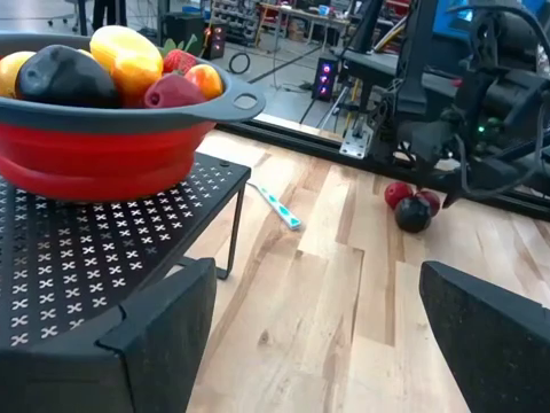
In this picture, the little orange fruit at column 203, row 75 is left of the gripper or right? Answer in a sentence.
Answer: For alignment with the little orange fruit at column 203, row 75, the direction of travel is left.
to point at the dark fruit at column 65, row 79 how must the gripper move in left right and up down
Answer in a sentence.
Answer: Lining up the fingers on the dark fruit at column 65, row 79 means moving them 12.5 cm left and 5.4 cm up.
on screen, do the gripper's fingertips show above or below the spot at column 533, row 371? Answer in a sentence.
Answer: The gripper's fingertips appear above the spot at column 533, row 371 in the image.
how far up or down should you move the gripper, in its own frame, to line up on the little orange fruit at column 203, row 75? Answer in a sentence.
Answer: Viewed through the wrist-mounted camera, the little orange fruit at column 203, row 75 is displaced vertically from the gripper's boresight by 5.5 cm up.
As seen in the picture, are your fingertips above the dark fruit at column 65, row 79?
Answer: No.
